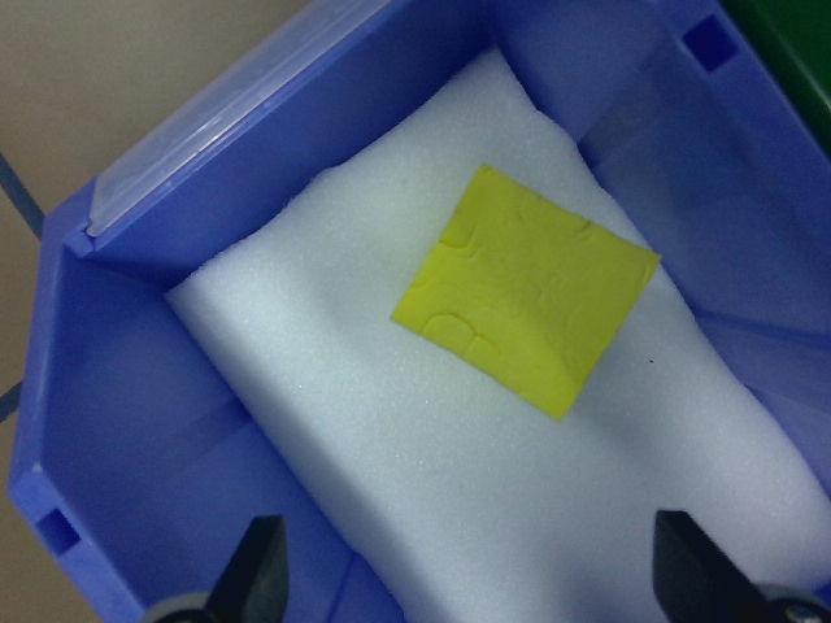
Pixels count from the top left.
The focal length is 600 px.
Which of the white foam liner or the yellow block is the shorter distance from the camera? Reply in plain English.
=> Pretty sure it's the yellow block.
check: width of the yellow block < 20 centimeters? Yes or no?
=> yes
